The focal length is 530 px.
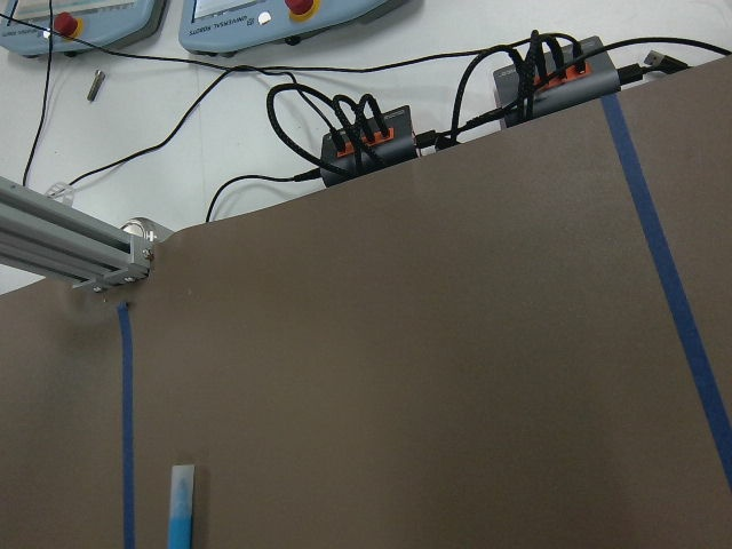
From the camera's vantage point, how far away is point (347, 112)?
1.811 feet

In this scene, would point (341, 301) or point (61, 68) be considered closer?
point (341, 301)

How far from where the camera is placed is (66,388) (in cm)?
45.1

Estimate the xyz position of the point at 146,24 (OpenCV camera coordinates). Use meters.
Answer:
(-0.279, -0.316, 0.669)

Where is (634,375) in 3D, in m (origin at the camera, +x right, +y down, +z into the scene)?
(0.155, 0.060, 0.306)

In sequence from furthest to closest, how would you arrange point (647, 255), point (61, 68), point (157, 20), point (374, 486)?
point (61, 68) > point (157, 20) > point (374, 486) > point (647, 255)

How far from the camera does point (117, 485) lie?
0.41 metres

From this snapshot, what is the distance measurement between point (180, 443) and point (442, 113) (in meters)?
0.38

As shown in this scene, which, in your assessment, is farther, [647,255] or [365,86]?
[365,86]

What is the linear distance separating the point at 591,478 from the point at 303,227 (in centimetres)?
25.8

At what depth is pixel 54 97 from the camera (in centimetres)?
73.4

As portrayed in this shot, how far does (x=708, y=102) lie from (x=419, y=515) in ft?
1.03

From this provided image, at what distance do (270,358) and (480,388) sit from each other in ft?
0.51

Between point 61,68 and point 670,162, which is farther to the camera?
point 61,68

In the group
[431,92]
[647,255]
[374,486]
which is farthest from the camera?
[431,92]

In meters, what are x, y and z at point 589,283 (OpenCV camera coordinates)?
(0.139, 0.006, 0.328)

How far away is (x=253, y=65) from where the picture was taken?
2.018ft

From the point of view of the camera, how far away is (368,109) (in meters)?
0.53

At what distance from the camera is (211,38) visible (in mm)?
606

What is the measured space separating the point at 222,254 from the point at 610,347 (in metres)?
0.29

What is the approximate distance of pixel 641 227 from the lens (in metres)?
0.33

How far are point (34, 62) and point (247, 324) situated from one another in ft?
2.11

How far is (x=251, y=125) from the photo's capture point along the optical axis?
0.60 metres
